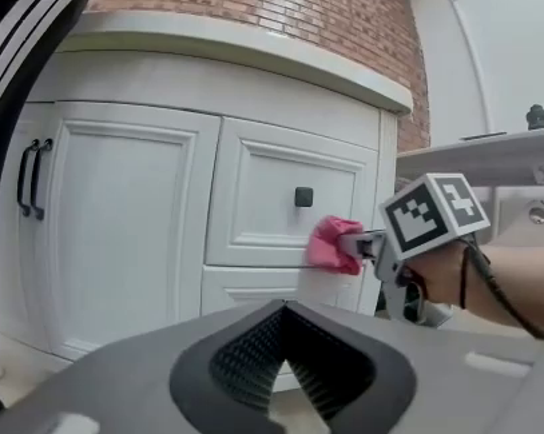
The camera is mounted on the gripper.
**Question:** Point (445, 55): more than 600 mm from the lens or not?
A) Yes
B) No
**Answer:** A)

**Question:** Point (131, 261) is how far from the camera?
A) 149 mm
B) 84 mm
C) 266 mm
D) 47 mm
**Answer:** C)

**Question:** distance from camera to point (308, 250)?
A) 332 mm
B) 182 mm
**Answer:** A)

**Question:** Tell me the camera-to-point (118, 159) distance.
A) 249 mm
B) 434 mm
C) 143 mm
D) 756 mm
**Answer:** A)

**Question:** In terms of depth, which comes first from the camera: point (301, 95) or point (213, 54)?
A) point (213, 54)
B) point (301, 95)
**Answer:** A)

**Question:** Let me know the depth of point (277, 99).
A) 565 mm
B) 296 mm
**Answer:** B)

